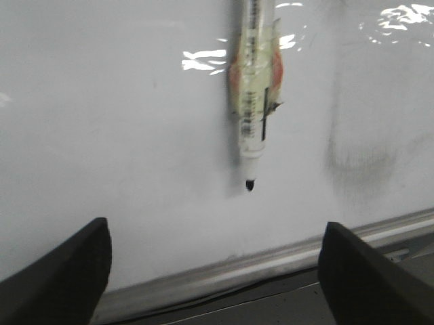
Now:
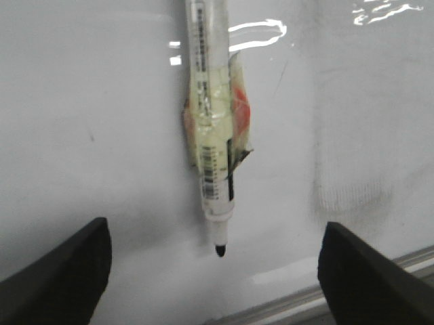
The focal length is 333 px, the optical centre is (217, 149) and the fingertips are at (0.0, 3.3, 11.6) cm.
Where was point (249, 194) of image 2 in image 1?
[276, 145]
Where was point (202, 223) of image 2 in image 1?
[236, 166]
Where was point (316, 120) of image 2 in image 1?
[336, 85]
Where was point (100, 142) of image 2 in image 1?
[160, 88]
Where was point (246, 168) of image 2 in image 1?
[275, 123]
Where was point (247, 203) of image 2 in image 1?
[273, 152]
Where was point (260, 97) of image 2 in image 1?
[291, 61]
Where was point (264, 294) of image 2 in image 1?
[280, 237]
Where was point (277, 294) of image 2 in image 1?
[291, 238]
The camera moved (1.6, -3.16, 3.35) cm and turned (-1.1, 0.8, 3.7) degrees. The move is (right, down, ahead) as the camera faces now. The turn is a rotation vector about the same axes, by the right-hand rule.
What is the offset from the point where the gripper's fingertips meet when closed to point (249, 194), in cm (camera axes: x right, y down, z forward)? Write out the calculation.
In image 1: (276, 145)
Lens distortion: small
Corrected for the turn = (276, 145) rotated by (1.1, -0.8, -3.7) degrees = (271, 135)
Disparity in y = 135 - 194 = -59 px
Pixels from centre = 135 - 149 = -14 px
Depth = (focal length × move down - pixels from centre × move ahead) / disparity = (333 × (-3.16) - (-14) × 3.35) / (-59) = (-1052.28 - (-46.9)) / (-59) = -1005.38 / (-59) = 17.0 cm
Right of the camera = (x - centre x) × depth / focal length = (249 - 217) × 17.0 / 333 = 1.6 cm
Down from the camera = (y - centre y) × depth / focal length = (194 - 149) × 17.0 / 333 = 2.3 cm
Offset = (right, down, depth) - fingertips = (1.6, 2.3, 17.0) - (0.0, 3.3, 11.6) = (1.6, -1.0, 5.4) cm
Between the fingers? no
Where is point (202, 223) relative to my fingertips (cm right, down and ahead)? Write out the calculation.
In image 1: (236, 166)
Lens distortion: small
Corrected for the turn = (236, 166) rotated by (1.1, -0.8, -3.7) degrees = (232, 158)
Disparity in y = 158 - 223 = -65 px
Pixels from centre = 158 - 149 = 9 px
Depth = (focal length × move down - pixels from centre × move ahead) / disparity = (333 × (-3.16) - 9 × 3.35) / (-65) = (-1052.28 - 30.15) / (-65) = -1082.43 / (-65) = 16.7 cm
Right of the camera = (x - centre x) × depth / focal length = (202 - 217) × 16.7 / 333 = -0.8 cm
Down from the camera = (y - centre y) × depth / focal length = (223 - 149) × 16.7 / 333 = 3.7 cm
Offset = (right, down, depth) - fingertips = (-0.8, 3.7, 16.7) - (0.0, 3.3, 11.6) = (-0.8, 0.4, 5.1) cm
Between the fingers? no
